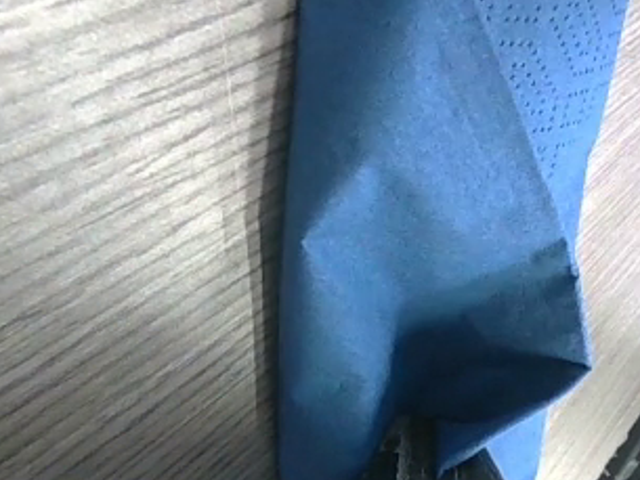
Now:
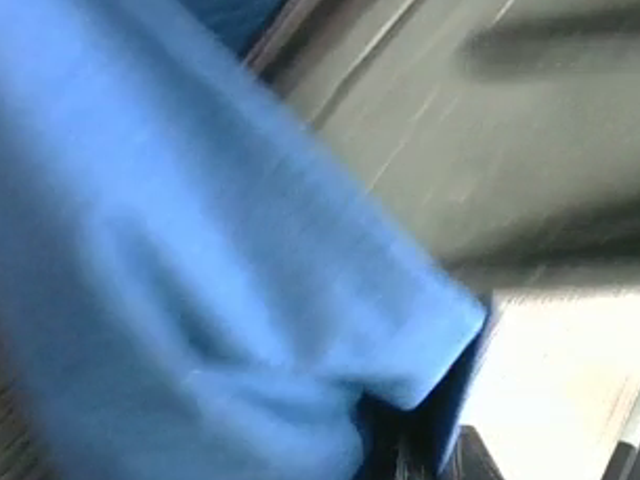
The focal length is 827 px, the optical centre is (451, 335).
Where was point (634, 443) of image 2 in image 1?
out of view
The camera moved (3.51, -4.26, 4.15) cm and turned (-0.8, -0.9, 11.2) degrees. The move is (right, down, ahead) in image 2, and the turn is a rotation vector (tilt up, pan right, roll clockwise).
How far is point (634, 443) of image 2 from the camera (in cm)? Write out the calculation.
Match in image 1: out of view, so can't triangulate
Depth ~ 41.3 cm
